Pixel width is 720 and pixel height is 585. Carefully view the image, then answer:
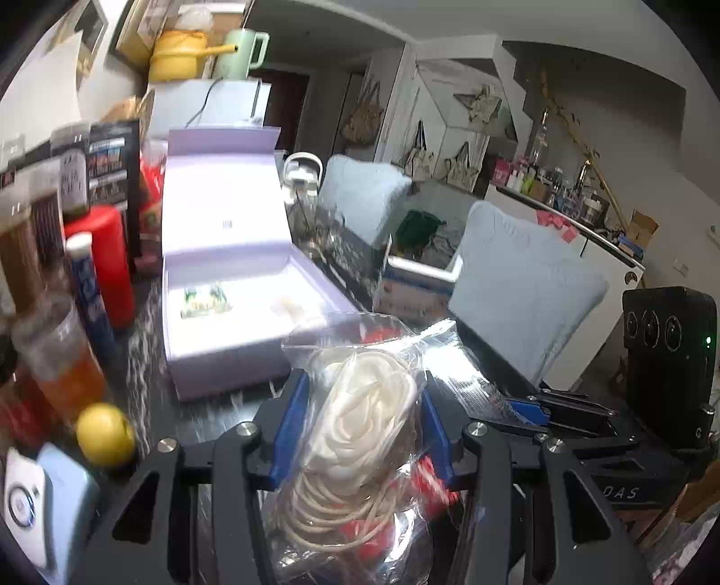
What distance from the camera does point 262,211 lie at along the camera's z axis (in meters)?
0.446

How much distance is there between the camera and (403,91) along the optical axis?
5.435 feet

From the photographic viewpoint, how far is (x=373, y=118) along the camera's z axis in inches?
77.24

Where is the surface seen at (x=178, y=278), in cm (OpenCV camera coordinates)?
(-28.3, -4.0, 36.8)

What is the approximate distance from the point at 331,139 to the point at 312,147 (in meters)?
0.435

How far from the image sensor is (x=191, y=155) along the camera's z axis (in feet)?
1.292

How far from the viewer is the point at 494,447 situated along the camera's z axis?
6.6 cm

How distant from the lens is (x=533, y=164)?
1514mm

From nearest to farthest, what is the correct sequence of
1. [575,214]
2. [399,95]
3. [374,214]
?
[374,214], [575,214], [399,95]

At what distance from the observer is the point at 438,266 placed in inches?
83.27

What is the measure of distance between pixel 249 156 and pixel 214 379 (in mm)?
433

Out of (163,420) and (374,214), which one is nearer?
(163,420)

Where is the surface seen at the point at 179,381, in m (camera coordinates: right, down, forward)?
(-0.172, 0.074, 0.218)

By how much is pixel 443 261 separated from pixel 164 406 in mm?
2123

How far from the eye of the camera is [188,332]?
30.2cm

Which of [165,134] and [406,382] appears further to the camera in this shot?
[165,134]

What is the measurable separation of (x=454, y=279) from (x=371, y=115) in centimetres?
220.8

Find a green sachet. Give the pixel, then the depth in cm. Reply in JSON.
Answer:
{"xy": [205, 302], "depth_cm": 34.2}
